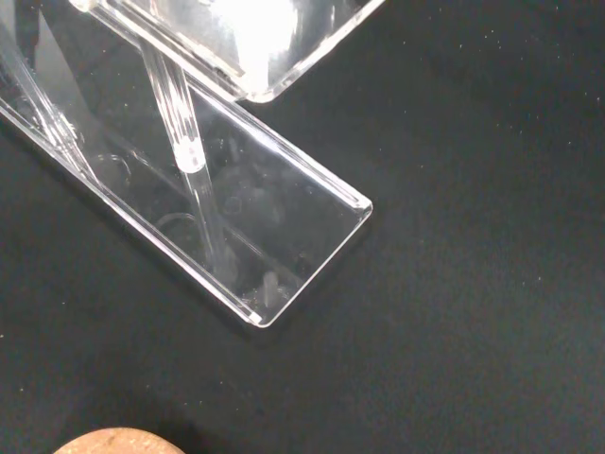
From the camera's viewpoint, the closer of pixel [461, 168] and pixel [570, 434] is pixel [570, 434].
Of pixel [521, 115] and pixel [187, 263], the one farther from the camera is pixel [521, 115].
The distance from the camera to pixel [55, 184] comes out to 13.0 inches.
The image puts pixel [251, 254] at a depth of 12.3 inches.
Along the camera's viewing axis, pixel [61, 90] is 14.1 inches out.
